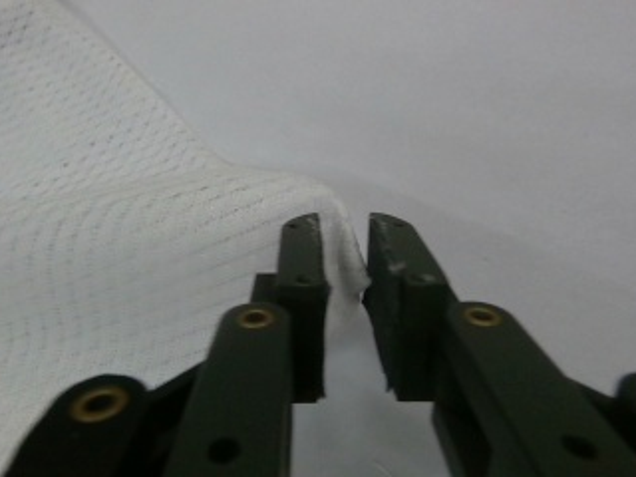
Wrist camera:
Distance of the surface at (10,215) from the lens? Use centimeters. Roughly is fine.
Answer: In this image, the depth of the surface at (10,215) is roughly 14 centimeters.
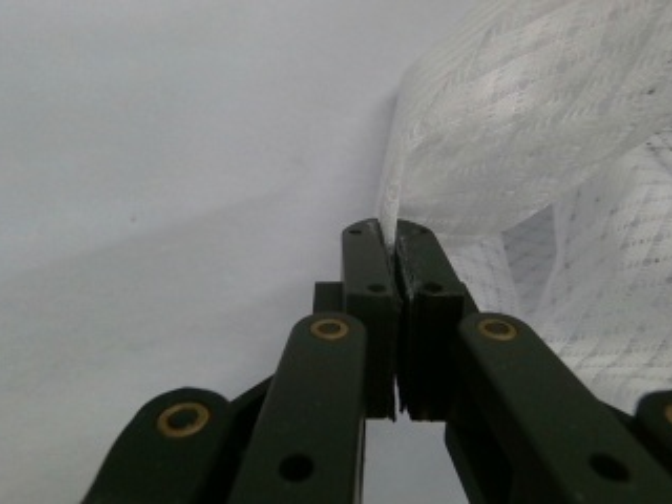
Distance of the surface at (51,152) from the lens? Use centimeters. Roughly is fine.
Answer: In this image, the depth of the surface at (51,152) is roughly 13 centimeters.
